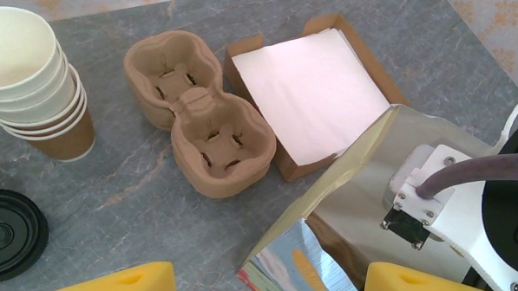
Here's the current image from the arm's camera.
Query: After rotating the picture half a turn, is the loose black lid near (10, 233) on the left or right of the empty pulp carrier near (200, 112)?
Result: Right.
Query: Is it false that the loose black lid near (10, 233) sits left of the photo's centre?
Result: No.
